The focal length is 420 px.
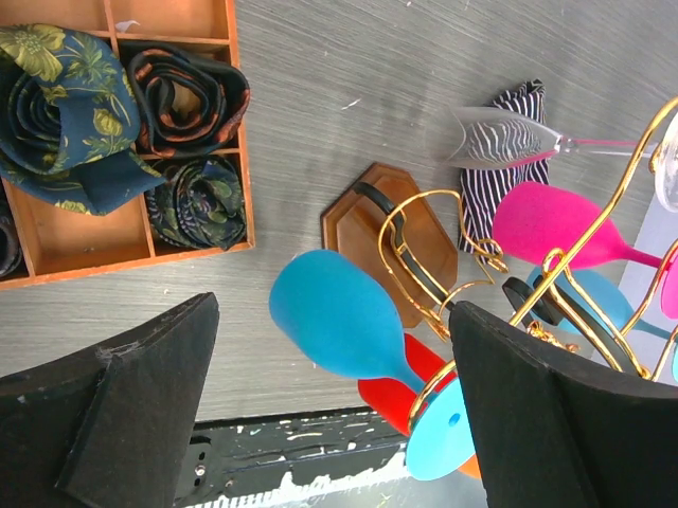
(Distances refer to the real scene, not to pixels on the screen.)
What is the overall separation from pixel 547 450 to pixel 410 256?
1.364 ft

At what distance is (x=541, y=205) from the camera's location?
1.307ft

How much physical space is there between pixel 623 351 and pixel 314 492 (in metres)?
0.458

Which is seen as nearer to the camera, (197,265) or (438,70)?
(197,265)

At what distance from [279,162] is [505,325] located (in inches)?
13.51

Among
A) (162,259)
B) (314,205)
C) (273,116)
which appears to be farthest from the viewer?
(314,205)

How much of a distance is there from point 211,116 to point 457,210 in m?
0.348

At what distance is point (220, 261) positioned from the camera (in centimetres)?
42.1

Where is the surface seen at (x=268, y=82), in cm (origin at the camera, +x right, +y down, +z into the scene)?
(-6.7, -16.5, 39.2)

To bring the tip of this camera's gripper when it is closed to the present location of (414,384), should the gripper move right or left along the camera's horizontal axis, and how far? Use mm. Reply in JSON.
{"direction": "right", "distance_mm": 48}

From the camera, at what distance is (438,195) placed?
527 millimetres

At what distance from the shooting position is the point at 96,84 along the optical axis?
0.285 meters

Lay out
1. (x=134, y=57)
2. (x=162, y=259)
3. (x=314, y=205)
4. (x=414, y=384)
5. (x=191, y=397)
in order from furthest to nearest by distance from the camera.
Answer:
(x=314, y=205)
(x=162, y=259)
(x=134, y=57)
(x=414, y=384)
(x=191, y=397)

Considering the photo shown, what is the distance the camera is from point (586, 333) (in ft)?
0.858

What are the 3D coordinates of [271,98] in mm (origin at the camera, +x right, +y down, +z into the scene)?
(-65, -151, 398)

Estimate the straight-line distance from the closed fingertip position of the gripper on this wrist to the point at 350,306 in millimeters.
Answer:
132

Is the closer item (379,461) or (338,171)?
(338,171)

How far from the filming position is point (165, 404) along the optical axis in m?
0.104

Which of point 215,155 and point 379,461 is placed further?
point 379,461

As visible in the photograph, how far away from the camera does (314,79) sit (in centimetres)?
41.2

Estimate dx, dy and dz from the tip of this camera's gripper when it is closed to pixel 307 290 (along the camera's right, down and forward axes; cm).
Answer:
(-2.0, 0.8, 14.7)

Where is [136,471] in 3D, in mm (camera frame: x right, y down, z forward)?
(-44, 47, 89)

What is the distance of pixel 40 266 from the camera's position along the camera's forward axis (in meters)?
0.322

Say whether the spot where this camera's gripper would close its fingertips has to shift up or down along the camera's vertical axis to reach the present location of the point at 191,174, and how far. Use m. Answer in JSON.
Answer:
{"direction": "up", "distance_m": 0.080}

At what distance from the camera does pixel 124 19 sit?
32.5 centimetres

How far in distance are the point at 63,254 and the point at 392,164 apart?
342 mm

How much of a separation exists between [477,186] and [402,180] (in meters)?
0.121
